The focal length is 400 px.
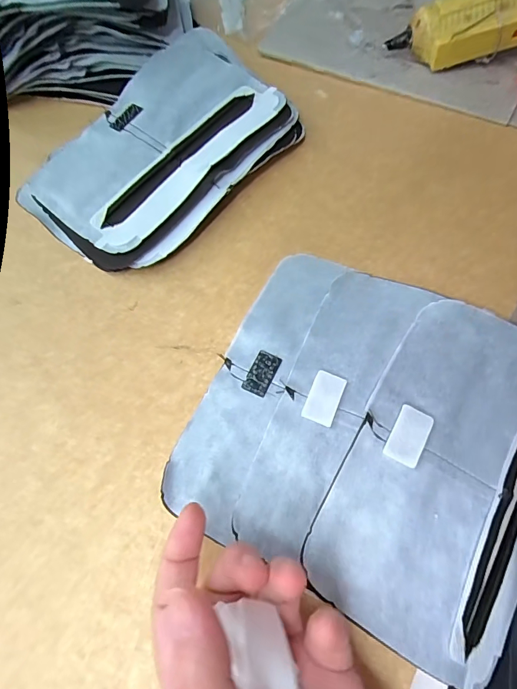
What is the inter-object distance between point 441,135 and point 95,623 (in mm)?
416

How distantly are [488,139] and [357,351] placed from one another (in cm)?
22.2

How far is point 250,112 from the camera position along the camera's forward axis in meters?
0.322

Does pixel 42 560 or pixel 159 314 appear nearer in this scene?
pixel 42 560

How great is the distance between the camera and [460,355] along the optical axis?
25.3cm

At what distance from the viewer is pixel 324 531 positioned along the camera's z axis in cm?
22.0

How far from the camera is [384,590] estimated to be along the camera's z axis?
20.4 centimetres

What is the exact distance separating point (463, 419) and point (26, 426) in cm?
26.7

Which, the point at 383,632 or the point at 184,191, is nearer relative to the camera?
the point at 383,632

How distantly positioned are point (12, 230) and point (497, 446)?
14.64 inches

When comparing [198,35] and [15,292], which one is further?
[198,35]

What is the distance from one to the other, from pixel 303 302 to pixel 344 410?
0.079 meters

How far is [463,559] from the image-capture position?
21.0 cm

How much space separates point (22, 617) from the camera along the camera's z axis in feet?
0.691

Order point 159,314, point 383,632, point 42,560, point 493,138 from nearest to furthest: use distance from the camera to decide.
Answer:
point 383,632, point 42,560, point 159,314, point 493,138

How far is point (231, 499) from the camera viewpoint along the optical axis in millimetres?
231

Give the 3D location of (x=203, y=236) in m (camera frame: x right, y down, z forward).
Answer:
(-0.042, -0.083, 0.310)

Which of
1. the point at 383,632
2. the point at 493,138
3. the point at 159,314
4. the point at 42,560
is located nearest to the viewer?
the point at 383,632

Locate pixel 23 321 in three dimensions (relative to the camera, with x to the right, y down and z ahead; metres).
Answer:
(-0.164, -0.016, 0.281)

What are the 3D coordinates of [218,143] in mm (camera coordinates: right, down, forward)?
(-31, -154, 308)

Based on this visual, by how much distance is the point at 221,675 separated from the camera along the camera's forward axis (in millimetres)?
122

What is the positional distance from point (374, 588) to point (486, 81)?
411 millimetres

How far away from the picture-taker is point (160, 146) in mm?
319
